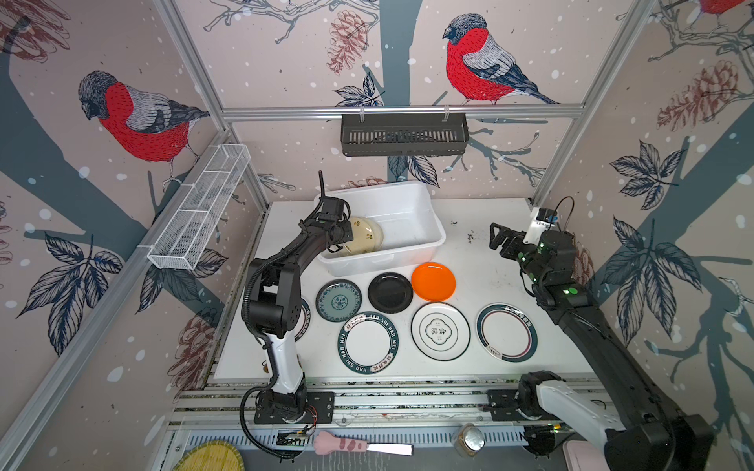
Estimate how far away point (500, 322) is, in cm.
89.1
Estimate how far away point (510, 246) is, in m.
0.69
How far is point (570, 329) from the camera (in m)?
0.52
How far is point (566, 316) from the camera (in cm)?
52.3
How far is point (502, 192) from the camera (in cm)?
127.4
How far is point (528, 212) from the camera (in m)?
1.23
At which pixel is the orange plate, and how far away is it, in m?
(432, 281), 0.978 m
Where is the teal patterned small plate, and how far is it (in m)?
(346, 307), 0.928 m
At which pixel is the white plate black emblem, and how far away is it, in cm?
(440, 331), 87.5 cm
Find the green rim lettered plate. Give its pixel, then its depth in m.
(368, 338), 0.860 m
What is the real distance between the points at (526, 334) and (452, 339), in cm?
22.8
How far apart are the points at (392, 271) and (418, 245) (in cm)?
16.9
